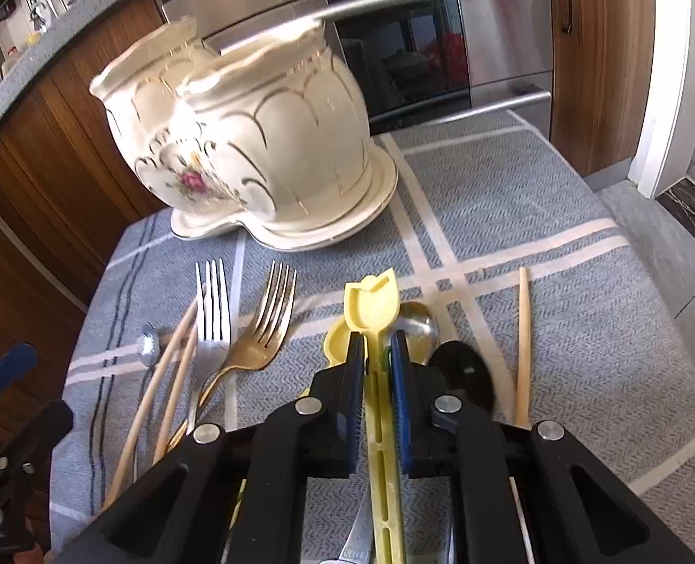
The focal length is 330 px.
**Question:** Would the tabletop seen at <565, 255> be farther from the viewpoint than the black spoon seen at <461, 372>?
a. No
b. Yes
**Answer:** b

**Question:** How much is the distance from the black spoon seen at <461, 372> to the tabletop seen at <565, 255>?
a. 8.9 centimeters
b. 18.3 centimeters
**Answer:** a

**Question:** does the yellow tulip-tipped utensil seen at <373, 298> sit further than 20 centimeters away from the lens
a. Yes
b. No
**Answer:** b

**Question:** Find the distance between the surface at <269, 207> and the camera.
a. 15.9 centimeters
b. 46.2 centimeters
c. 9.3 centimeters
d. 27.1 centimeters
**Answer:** a

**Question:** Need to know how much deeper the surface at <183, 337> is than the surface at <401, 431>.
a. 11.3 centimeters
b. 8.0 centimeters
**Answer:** a

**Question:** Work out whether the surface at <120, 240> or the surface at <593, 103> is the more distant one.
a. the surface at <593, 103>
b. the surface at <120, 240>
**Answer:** a

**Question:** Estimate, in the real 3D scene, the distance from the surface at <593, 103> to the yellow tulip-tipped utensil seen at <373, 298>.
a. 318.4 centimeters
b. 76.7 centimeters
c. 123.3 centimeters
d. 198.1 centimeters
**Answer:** b

